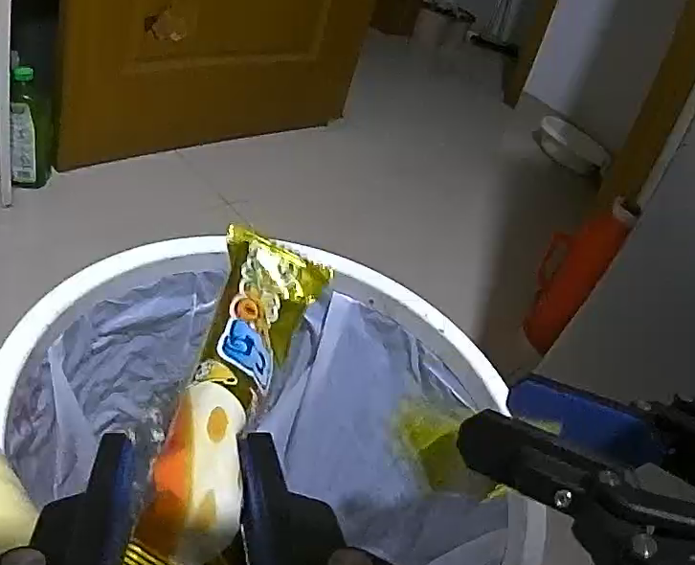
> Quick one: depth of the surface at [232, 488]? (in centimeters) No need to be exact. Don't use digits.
Ten centimetres.
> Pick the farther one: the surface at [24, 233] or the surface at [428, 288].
The surface at [428, 288].
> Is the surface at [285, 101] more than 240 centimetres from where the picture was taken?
No.
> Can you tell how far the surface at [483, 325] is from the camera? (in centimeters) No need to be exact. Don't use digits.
One hundred fifteen centimetres.
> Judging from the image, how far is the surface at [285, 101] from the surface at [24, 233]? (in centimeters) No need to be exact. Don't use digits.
Seventy-two centimetres.
